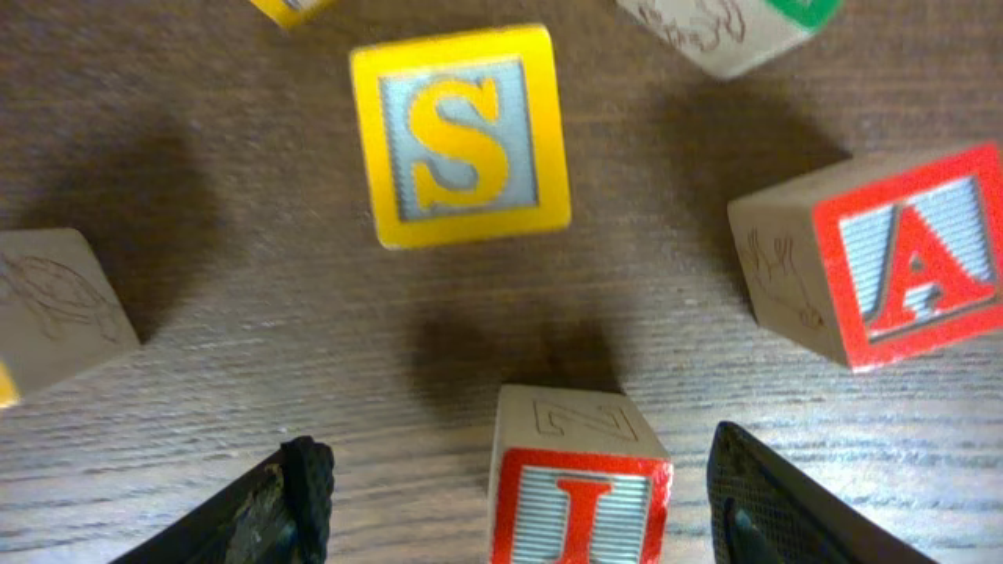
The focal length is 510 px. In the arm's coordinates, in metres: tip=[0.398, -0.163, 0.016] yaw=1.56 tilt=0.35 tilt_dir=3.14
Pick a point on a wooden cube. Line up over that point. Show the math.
Wooden cube: pixel (580, 464)
Where the gripper would land: (498, 462)
Error right in the picture ~ 0.014 m
Error up in the picture ~ 0.004 m
Picture right, in the arm's axes = (cos(yaw), sin(yaw)) = (cos(1.56), sin(1.56)) = (0.011, 1.000)
Picture up, in the arm's axes = (-sin(yaw), cos(yaw)) = (-1.000, 0.011)
Move = error right * picture right + error up * picture up = 0.014 * (0.011, 1.000) + 0.004 * (-1.000, 0.011) = (-0.004, 0.014) m
Goal = tip + move = (0.398, -0.163) + (-0.004, 0.014) = (0.394, -0.149) m
Distance to move = sqrt((-0.004)**2 + 0.014**2) = 0.015 m
Already lined up (within 0.02 m)? 0.015 < 0.02, so yes
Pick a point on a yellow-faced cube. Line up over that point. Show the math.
Yellow-faced cube: pixel (458, 104)
Where the gripper would land: (498, 462)
Error right in the picture ~ -0.007 m
Error up in the picture ~ 0.063 m
Picture right, in the arm's axes = (cos(yaw), sin(yaw)) = (cos(1.56), sin(1.56)) = (0.011, 1.000)
Picture up, in the arm's axes = (-sin(yaw), cos(yaw)) = (-1.000, 0.011)
Move = error right * picture right + error up * picture up = -0.007 * (0.011, 1.000) + 0.063 * (-1.000, 0.011) = (-0.063, -0.006) m
Goal = tip + move = (0.398, -0.163) + (-0.063, -0.006) = (0.335, -0.169) m
Distance to move = sqrt((-0.063)**2 + (-0.006)**2) = 0.063 m
Already lined up (within 0.02 m)? 0.063 >= 0.02, so no
